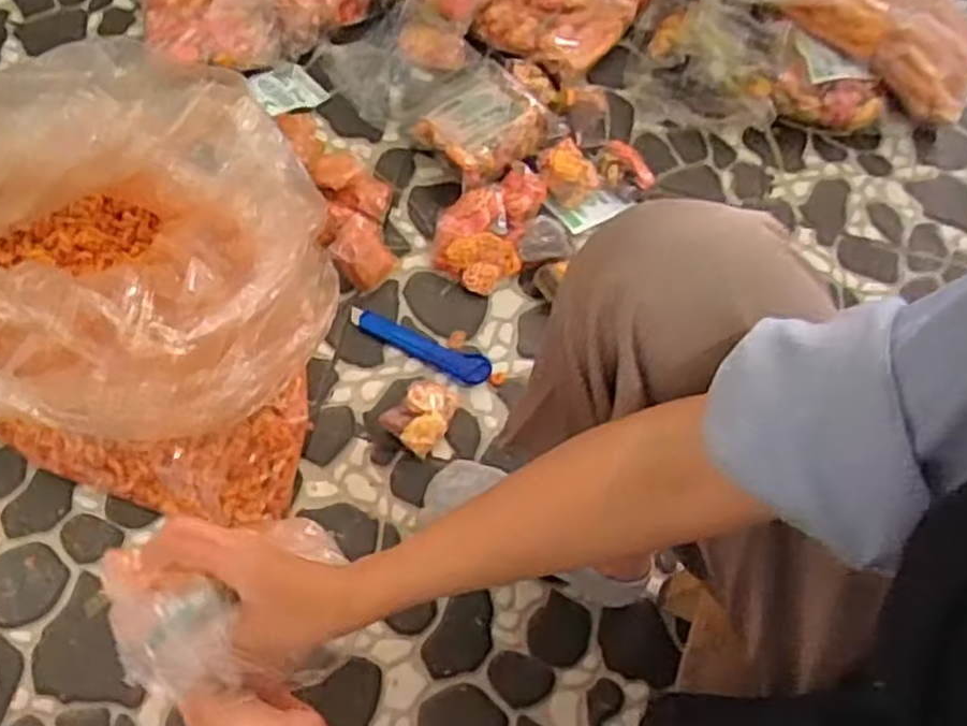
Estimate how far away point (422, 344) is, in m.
0.806
